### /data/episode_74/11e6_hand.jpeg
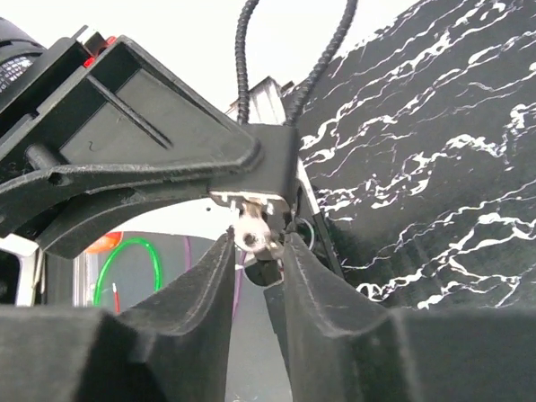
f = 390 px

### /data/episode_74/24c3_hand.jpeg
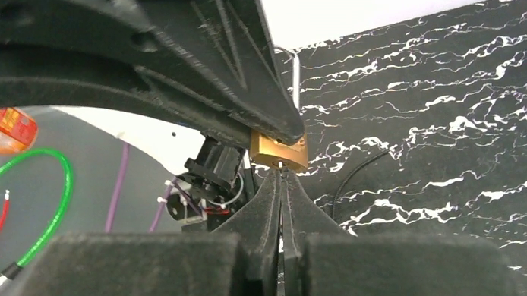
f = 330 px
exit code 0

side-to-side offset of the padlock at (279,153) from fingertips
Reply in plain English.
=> The sideways correction needed to align the end effector with the padlock at (279,153) is 1 mm to the left.
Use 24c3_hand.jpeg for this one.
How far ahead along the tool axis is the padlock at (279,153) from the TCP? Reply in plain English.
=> The fingertips would come level with the padlock at (279,153) after a forward move of 7 mm.
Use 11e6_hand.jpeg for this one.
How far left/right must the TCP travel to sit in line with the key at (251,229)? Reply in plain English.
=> The off-center distance of the key at (251,229) from the gripper centerline is 3 mm to the left.
